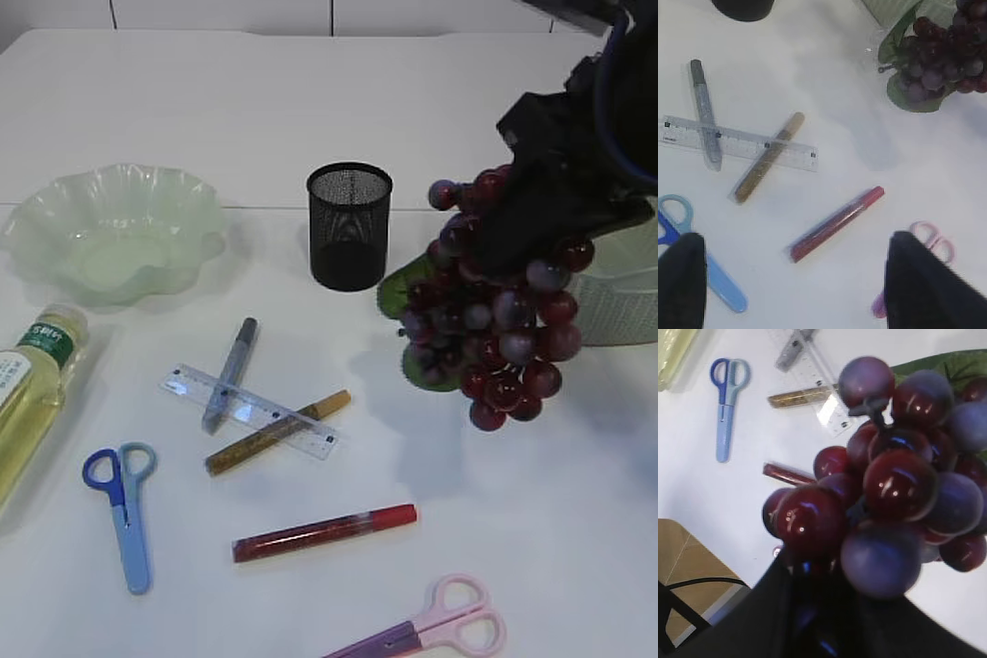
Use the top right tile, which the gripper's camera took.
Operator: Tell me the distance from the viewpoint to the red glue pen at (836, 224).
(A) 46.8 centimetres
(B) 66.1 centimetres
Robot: (A) 46.8 centimetres
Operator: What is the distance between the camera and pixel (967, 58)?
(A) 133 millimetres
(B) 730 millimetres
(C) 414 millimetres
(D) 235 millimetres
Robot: (C) 414 millimetres
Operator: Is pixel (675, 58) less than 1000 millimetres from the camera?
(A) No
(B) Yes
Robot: (B) Yes
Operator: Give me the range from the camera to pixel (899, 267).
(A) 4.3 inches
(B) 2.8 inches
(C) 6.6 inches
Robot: (A) 4.3 inches
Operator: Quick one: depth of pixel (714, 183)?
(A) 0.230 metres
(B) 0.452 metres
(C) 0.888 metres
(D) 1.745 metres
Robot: (B) 0.452 metres
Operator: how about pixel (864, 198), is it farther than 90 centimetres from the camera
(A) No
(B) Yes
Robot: (A) No
